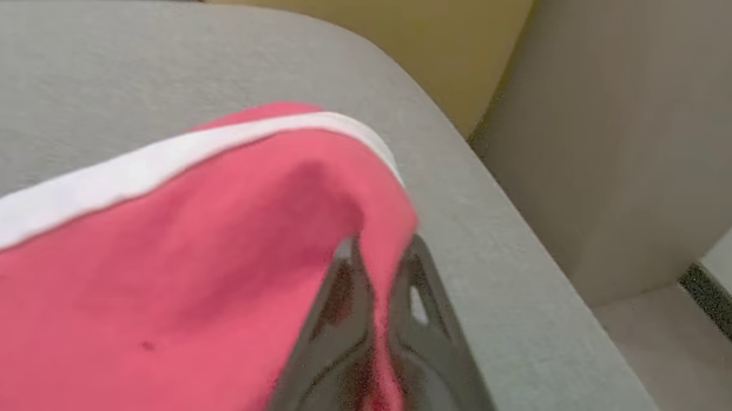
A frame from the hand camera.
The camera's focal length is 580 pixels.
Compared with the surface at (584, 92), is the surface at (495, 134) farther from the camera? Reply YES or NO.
YES
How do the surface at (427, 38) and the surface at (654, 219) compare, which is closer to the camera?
The surface at (427, 38)
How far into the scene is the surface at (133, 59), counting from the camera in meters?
0.285 metres
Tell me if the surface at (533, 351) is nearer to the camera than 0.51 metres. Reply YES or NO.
YES
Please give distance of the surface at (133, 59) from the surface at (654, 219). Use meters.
0.580 metres
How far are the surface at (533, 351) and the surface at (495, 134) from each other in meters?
0.549 metres
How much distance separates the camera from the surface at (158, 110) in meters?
0.260 metres
